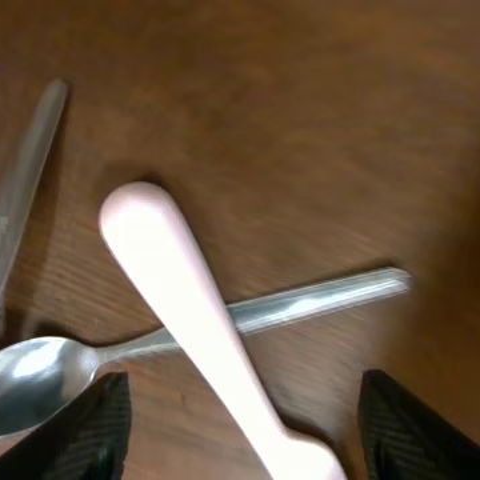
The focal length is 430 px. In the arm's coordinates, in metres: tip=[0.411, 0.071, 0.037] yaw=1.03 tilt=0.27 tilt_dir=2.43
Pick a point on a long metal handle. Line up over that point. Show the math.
Long metal handle: pixel (275, 311)
Where the gripper would land: (238, 320)
Offset right in the picture ≈ 0.011 m
Offset up in the picture ≈ 0.002 m
Picture right, in the arm's axes = (cos(yaw), sin(yaw)) = (cos(1.03), sin(1.03)) = (0.515, 0.857)
Picture up, in the arm's axes = (-sin(yaw), cos(yaw)) = (-0.857, 0.515)
Move = offset right × picture right + offset up × picture up = 0.011 × (0.515, 0.857) + 0.002 × (-0.857, 0.515) = (0.004, 0.010) m
Goal = tip + move = (0.411, 0.071) + (0.004, 0.010) = (0.415, 0.081) m
Length of the move = √(0.004² + 0.010²) = 0.011 m
Lined up already (within 0.02 m)? 0.011 < 0.02, so yes
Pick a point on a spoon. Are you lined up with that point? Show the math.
Spoon: pixel (147, 235)
Where the gripper would land: (238, 320)
Offset right in the picture ≈ -0.027 m
Offset up in the picture ≈ 0.028 m
Picture right, in the arm's axes = (cos(yaw), sin(yaw)) = (cos(1.03), sin(1.03)) = (0.515, 0.857)
Picture up, in the arm's axes = (-sin(yaw), cos(yaw)) = (-0.857, 0.515)
Move = offset right × picture right + offset up × picture up = -0.027 × (0.515, 0.857) + 0.028 × (-0.857, 0.515) = (-0.038, -0.009) m
Goal = tip + move = (0.411, 0.071) + (-0.038, -0.009) = (0.373, 0.062) m
Length of the move = √((-0.038)² + (-0.009)²) = 0.039 m
Lined up (within 0.02 m)? 0.039 ≥ 0.02, so no
